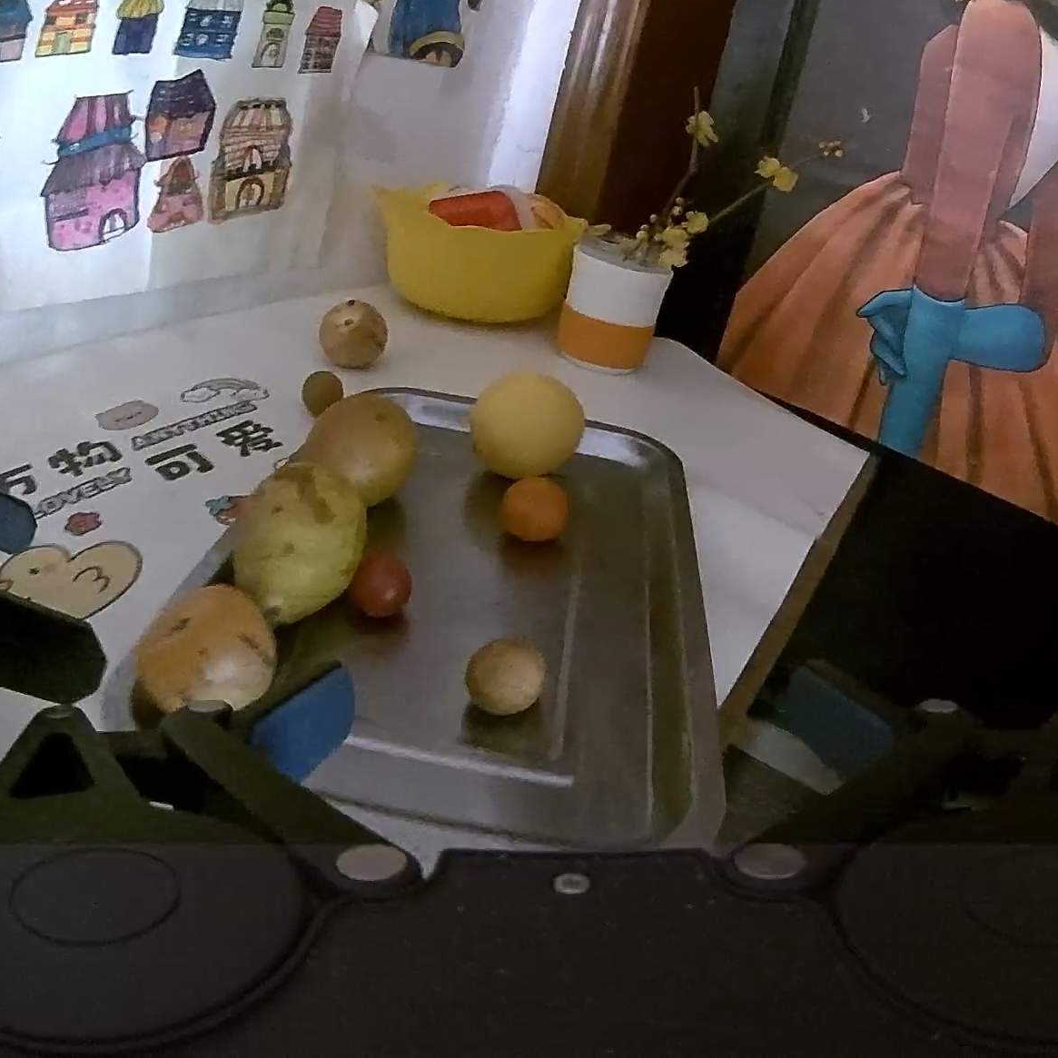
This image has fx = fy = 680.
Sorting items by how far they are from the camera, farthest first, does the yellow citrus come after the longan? no
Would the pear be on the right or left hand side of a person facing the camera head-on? right
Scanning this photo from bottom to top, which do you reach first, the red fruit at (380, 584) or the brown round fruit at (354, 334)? the red fruit
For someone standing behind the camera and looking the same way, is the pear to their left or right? left
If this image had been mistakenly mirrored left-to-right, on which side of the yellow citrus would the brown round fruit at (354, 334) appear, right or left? right
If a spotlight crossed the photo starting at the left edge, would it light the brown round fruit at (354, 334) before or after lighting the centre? before
